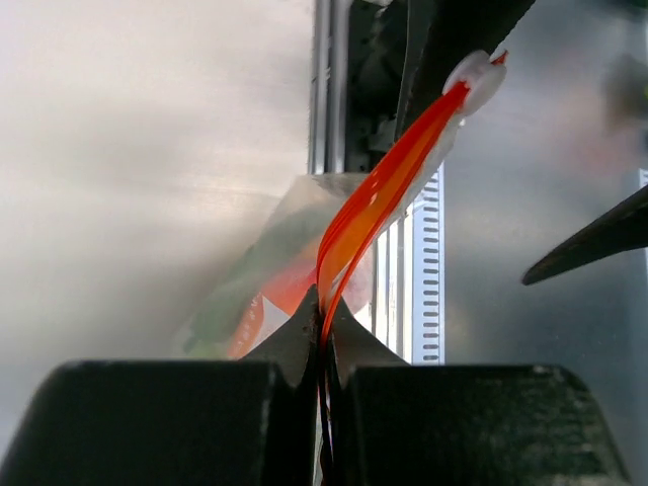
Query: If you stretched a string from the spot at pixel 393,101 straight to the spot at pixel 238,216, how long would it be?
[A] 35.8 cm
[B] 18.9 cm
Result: [B]
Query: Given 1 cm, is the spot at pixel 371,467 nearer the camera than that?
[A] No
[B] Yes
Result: [A]
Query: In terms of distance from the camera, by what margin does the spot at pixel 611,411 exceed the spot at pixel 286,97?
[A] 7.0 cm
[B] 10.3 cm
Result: [B]
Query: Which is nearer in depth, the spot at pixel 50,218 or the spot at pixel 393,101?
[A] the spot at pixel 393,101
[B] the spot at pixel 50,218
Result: [B]
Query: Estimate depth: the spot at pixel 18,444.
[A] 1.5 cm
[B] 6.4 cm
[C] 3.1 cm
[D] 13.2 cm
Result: [C]
